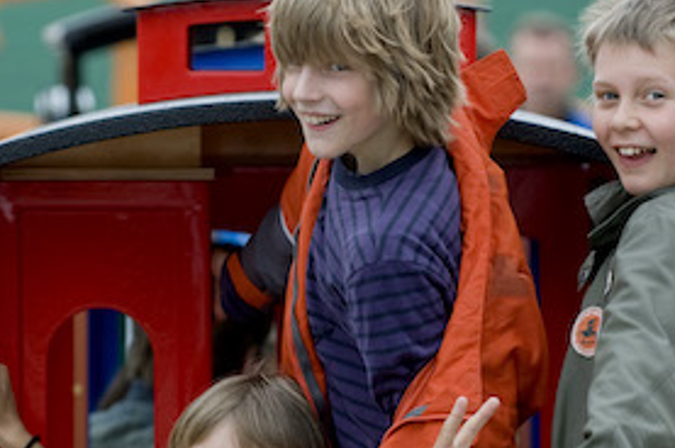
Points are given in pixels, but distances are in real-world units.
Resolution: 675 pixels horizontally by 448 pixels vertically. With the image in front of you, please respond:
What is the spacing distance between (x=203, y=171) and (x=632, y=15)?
5.56ft

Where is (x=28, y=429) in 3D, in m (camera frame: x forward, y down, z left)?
(5.83, 0.35, 0.53)

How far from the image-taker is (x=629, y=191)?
4495 millimetres

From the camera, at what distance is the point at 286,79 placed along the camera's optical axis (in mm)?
4578

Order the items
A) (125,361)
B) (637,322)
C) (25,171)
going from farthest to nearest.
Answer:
(125,361), (25,171), (637,322)

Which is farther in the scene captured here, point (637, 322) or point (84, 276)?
point (84, 276)

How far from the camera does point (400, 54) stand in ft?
14.7

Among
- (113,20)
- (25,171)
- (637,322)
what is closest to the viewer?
(637,322)

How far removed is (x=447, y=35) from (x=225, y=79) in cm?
164

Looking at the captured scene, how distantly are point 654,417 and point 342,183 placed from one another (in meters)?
0.96

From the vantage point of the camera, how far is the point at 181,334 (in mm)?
5967

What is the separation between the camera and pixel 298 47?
14.8ft

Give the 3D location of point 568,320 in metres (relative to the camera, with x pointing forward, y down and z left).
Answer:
(5.98, 0.17, -0.41)

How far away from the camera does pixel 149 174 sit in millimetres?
5941

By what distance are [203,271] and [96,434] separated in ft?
2.94

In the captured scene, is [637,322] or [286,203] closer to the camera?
[637,322]

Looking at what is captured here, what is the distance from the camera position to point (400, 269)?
443 cm

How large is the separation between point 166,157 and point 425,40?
1.25m

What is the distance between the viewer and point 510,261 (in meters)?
4.60

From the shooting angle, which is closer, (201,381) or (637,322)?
(637,322)

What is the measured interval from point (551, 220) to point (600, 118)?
1416mm

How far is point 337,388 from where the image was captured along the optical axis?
4.91 m

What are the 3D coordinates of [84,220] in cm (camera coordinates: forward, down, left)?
(589, -1, 44)
